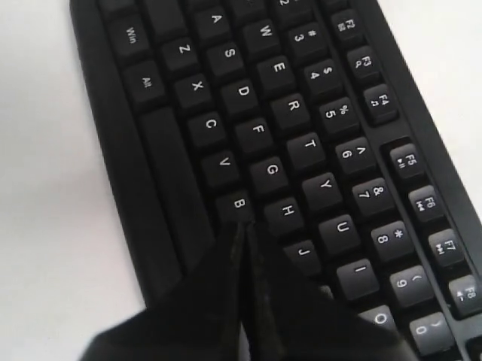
- lateral move to align with the keyboard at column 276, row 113 (mm; use signs: + is left): -15
- the keyboard height off gripper centerline, wrist view (mm; positive means up): +38
- gripper approach distance the keyboard (mm): 62
